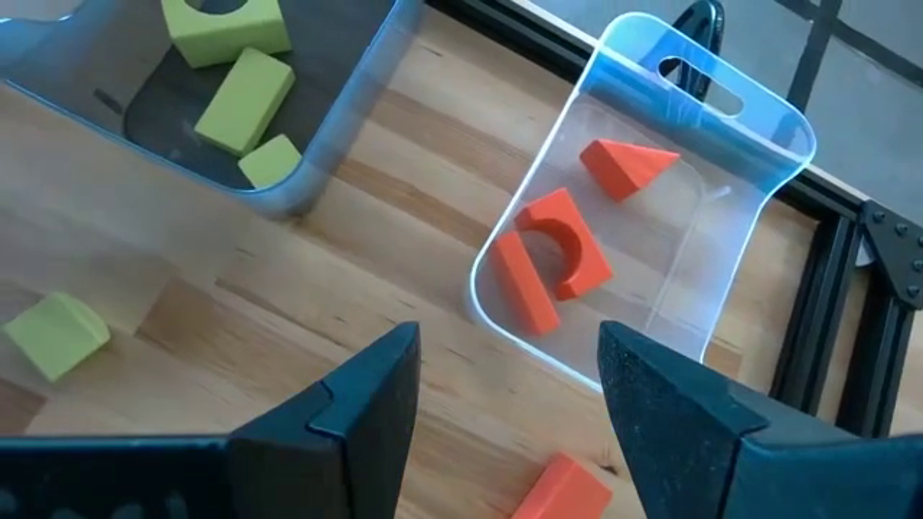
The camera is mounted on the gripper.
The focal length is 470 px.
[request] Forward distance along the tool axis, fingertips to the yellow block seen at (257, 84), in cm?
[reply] 19.3 cm from the fingertips.
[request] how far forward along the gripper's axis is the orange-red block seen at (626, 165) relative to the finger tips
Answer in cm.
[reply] It's 19.8 cm.
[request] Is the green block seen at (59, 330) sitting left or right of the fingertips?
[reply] Easy: left.
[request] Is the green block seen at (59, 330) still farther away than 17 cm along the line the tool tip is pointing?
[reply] No
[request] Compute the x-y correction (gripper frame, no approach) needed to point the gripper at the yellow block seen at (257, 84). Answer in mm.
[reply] To center the yellow block seen at (257, 84) on the tool axis, the gripper moves 135 mm left and 58 mm up.
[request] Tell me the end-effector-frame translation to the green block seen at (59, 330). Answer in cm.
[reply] In the end effector's own frame, reaching the green block seen at (59, 330) takes a move of 22.3 cm left, 6.2 cm down and 11.5 cm forward.
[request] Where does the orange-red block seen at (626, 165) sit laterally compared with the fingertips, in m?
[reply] For the orange-red block seen at (626, 165): 0.086 m right.
